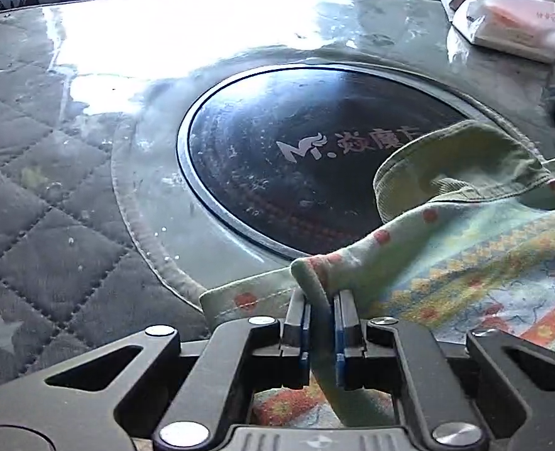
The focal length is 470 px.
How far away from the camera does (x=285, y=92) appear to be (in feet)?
1.17

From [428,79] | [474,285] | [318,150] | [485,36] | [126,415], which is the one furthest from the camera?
[485,36]

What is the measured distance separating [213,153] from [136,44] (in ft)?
0.61

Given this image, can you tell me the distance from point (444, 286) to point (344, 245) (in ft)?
0.22

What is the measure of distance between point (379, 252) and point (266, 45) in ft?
0.98

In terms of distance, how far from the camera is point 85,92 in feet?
1.07

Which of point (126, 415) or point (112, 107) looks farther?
point (112, 107)

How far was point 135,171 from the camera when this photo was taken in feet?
0.88

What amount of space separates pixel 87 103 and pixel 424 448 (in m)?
0.32

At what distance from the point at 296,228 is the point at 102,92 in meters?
0.19

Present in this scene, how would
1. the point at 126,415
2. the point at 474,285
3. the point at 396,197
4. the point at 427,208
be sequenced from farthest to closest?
the point at 396,197 > the point at 427,208 > the point at 474,285 > the point at 126,415

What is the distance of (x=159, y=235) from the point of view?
23.2 cm

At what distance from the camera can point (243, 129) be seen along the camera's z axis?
31.1 cm

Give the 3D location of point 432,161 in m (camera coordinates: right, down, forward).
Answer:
(0.087, -0.036, 0.251)

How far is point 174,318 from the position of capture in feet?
0.65

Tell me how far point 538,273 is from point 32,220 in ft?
0.84

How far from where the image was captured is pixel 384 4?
0.58 metres

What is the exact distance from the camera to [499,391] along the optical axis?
0.07 meters

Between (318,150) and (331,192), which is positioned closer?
(331,192)

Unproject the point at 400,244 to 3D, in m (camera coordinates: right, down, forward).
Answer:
(0.052, 0.009, 0.195)

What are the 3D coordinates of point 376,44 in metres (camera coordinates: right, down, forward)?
(0.101, -0.187, 0.452)

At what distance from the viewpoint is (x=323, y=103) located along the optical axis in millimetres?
349

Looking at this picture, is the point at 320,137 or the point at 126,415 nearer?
the point at 126,415
